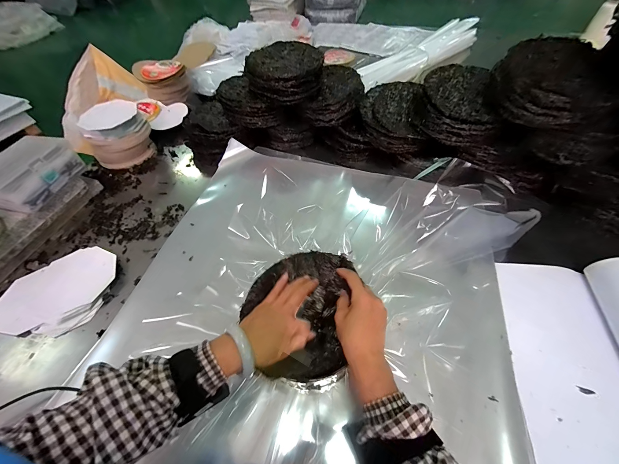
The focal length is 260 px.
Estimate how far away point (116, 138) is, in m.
0.691
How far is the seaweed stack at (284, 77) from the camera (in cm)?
70.6
